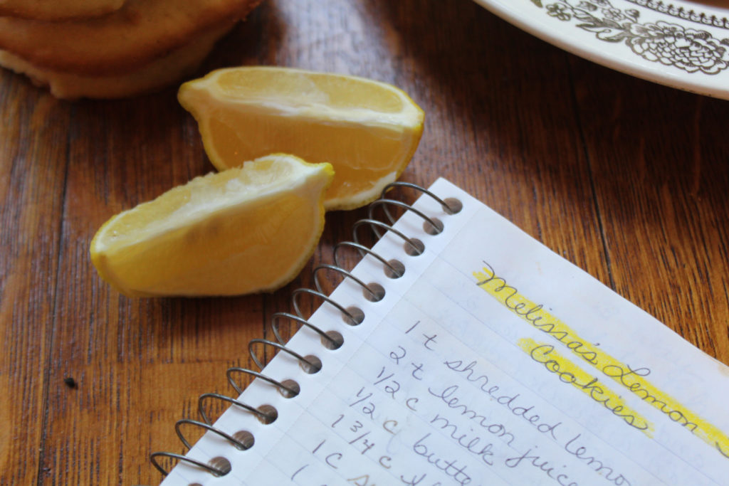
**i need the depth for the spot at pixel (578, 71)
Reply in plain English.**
Its depth is about 28.4 centimeters.

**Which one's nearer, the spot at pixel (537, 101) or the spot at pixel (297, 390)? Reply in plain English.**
I'd say the spot at pixel (297, 390).

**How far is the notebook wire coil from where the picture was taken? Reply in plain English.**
Looks like 23.1 centimeters.

